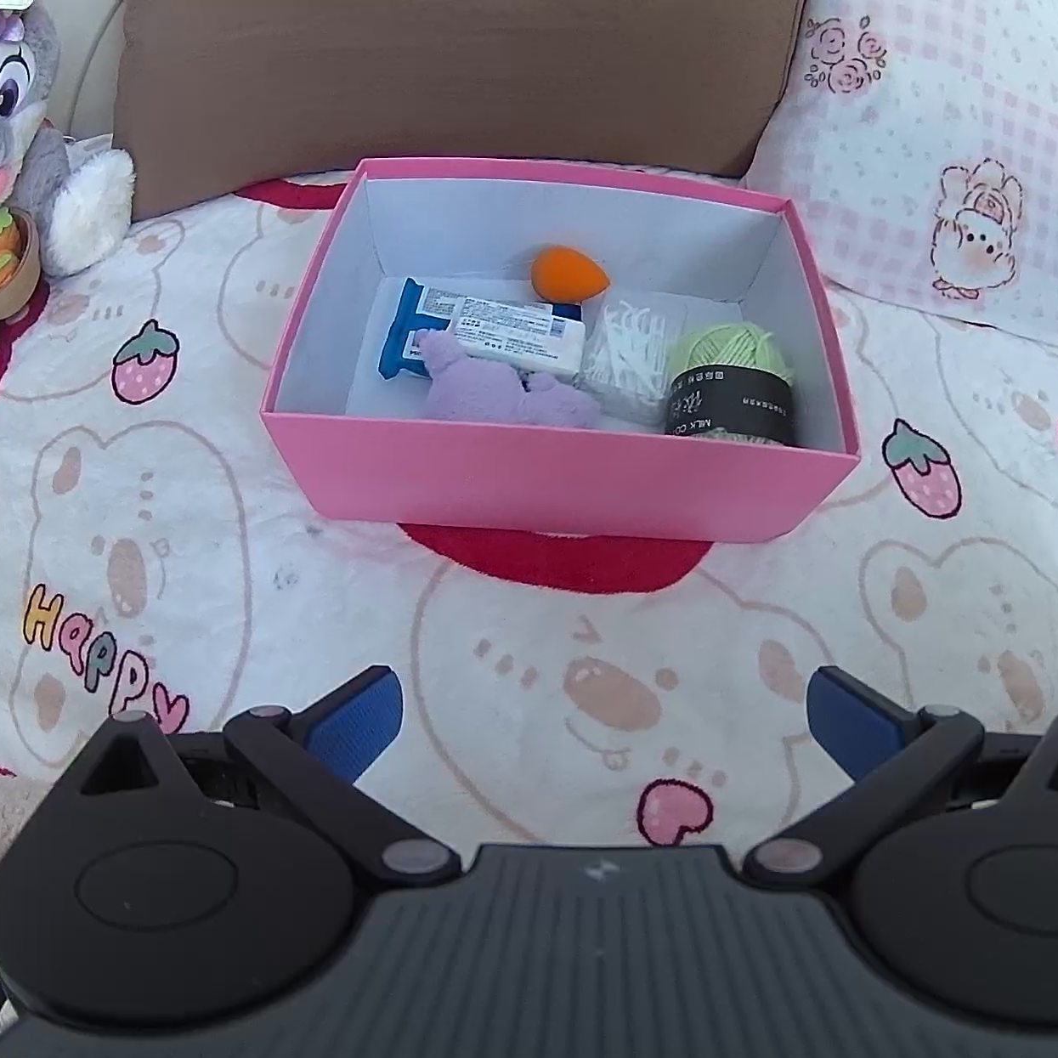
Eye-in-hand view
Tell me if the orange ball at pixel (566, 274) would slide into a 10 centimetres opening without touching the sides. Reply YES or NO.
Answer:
YES
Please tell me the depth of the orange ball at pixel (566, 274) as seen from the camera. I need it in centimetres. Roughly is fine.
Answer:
40 centimetres
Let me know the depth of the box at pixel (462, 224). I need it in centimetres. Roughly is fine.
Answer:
38 centimetres
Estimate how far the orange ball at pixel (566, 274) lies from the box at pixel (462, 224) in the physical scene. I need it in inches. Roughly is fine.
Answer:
3 inches
